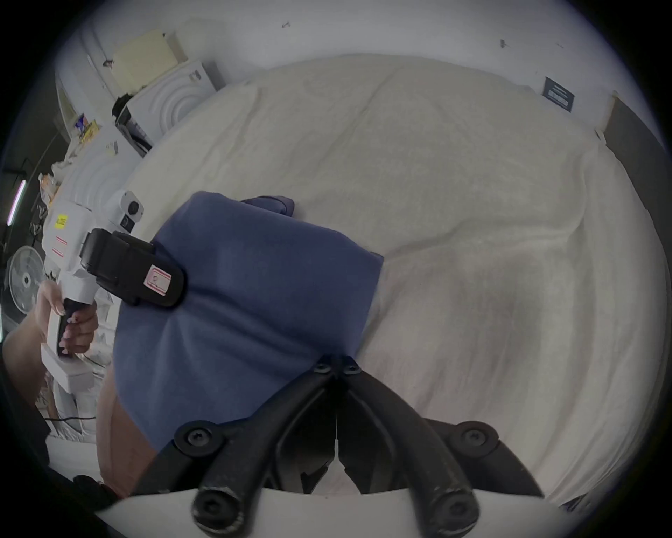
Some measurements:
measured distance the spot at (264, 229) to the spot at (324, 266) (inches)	1.9
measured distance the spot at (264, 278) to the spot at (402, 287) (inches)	3.5
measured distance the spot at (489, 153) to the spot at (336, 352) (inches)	9.4
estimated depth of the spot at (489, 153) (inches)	5.8
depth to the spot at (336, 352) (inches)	4.4
